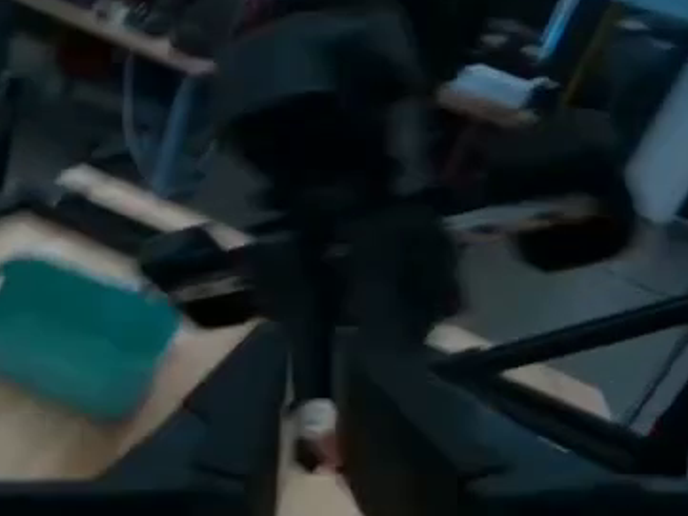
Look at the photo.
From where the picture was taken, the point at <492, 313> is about 329.1 centimetres away.
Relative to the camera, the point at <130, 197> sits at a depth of 81.7 centimetres.
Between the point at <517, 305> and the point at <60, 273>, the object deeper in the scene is the point at <517, 305>.
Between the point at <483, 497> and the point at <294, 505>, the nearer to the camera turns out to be the point at <483, 497>.
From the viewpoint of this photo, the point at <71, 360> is 48.1 centimetres away.
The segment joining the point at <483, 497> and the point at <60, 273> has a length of 51.0 centimetres.
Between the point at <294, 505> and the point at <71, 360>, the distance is 21.1 centimetres.
